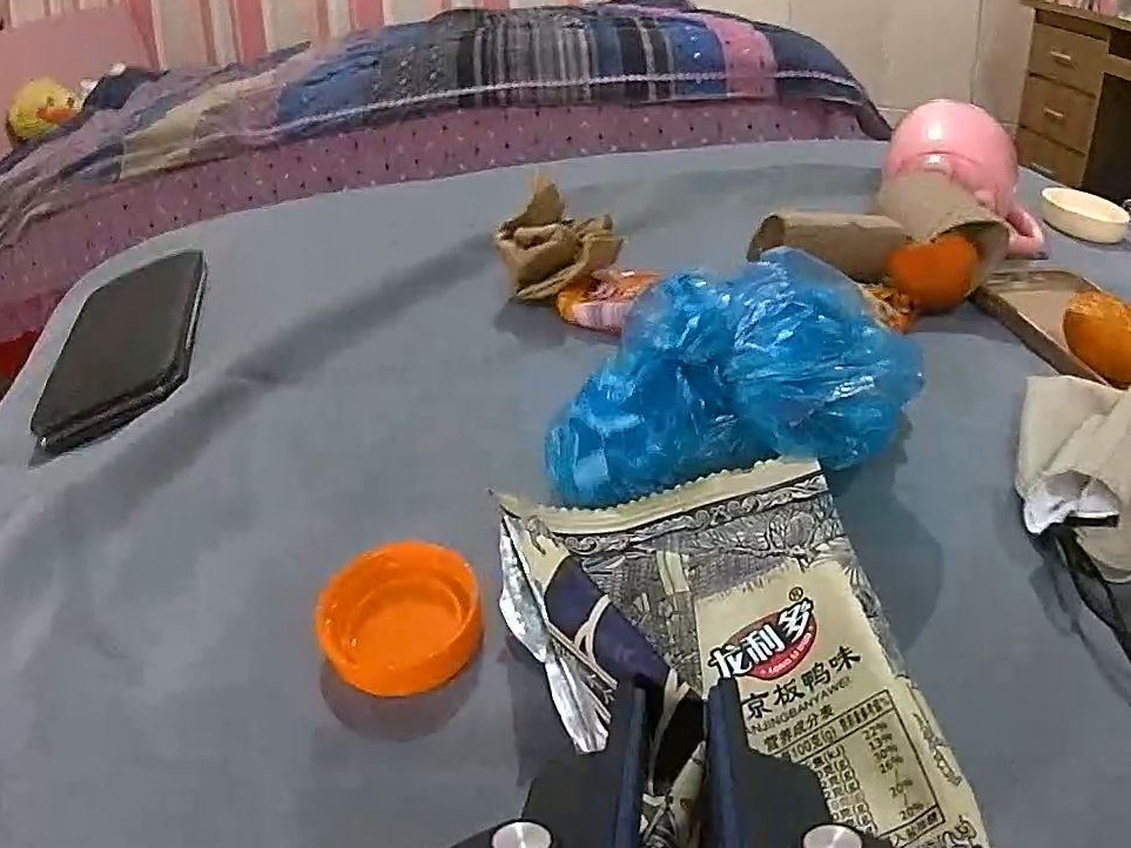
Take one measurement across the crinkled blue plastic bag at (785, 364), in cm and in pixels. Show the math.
Real size ≈ 9.3 cm
Opposite edges: (576, 395), (916, 345)
Apparent size = √((916 − 576)² + (395 − 345)²) = 344 px
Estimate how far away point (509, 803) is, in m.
0.134
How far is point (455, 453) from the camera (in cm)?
21.5
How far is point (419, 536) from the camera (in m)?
0.189
